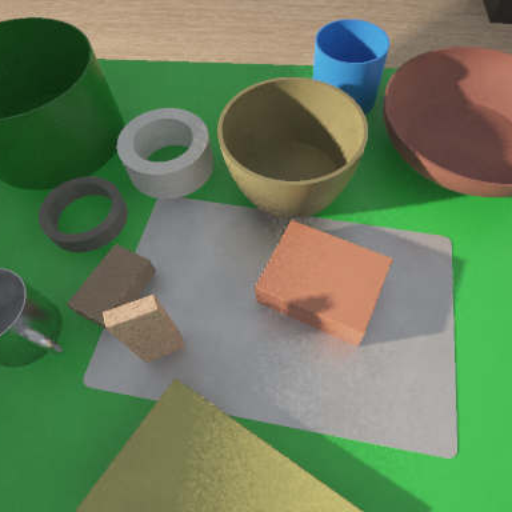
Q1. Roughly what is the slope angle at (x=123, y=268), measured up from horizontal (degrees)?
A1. 0°

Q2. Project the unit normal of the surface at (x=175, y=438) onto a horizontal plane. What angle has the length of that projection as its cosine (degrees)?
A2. 90°

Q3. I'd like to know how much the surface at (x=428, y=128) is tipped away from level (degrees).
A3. 0°

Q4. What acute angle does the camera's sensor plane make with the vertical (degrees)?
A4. 60°

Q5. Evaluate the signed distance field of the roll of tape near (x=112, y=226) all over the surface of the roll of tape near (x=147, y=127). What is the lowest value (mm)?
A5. 23 mm

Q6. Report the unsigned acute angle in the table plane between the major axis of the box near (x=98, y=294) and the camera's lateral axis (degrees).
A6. 62°

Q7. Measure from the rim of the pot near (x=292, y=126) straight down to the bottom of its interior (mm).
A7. 87 mm

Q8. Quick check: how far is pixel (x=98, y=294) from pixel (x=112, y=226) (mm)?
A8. 94 mm

